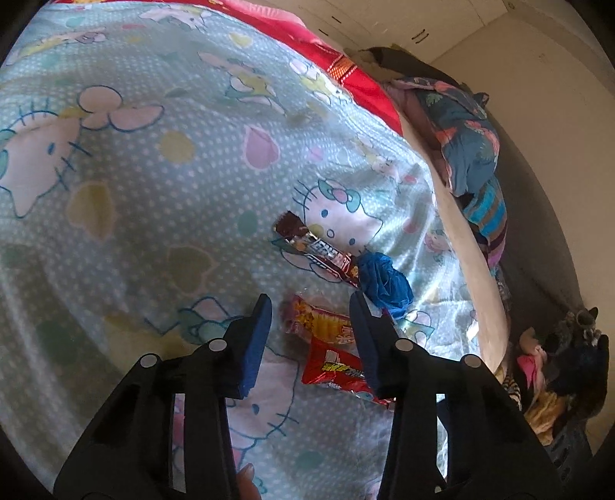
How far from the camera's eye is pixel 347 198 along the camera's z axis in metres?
0.217

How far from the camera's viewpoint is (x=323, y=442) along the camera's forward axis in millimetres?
106

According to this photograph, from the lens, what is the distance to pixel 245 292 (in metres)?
0.127

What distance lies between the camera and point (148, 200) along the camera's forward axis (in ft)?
0.307

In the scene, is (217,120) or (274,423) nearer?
(274,423)

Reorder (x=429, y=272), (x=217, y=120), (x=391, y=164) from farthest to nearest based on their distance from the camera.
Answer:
1. (x=391, y=164)
2. (x=429, y=272)
3. (x=217, y=120)

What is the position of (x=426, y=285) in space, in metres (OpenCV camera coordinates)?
(0.140, 0.047, 0.253)

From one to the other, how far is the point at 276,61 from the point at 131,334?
328mm

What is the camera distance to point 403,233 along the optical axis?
269 mm

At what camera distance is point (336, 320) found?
0.147m

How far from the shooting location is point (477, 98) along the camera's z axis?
117.5 centimetres

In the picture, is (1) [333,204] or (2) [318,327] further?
(1) [333,204]

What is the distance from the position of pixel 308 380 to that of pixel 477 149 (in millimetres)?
996

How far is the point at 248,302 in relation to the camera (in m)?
0.125

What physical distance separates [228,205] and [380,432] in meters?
0.194

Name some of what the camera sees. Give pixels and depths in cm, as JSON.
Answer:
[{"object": "bed", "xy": [154, 173], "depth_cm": 9.6}, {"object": "orange wrapper", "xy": [321, 321], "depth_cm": 14.2}]

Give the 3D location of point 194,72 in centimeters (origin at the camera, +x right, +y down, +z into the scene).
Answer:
(-9.6, -14.6, 14.4)

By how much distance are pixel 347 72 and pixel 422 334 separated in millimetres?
506
